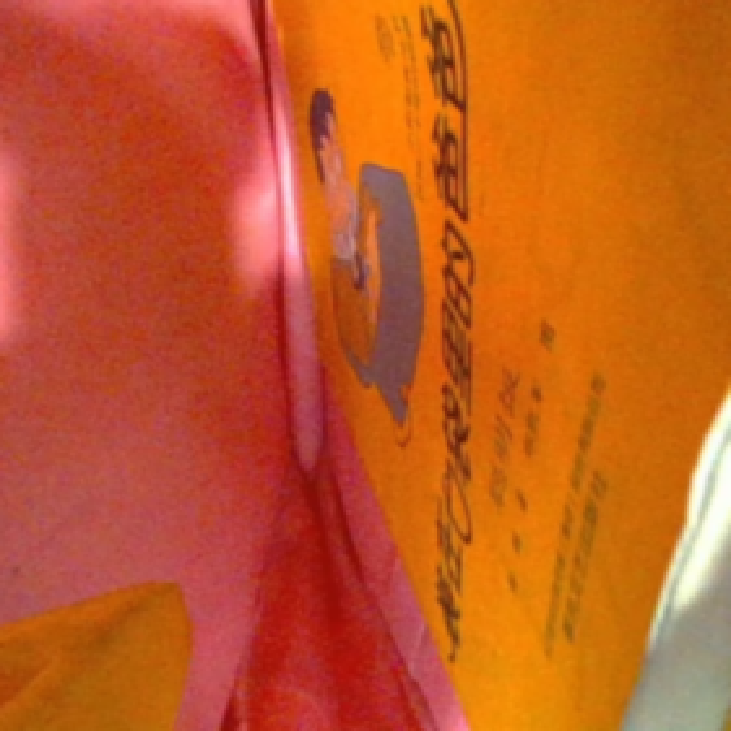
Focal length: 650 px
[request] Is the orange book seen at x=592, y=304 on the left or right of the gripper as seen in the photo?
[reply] Right.
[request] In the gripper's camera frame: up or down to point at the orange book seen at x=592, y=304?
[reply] Up.
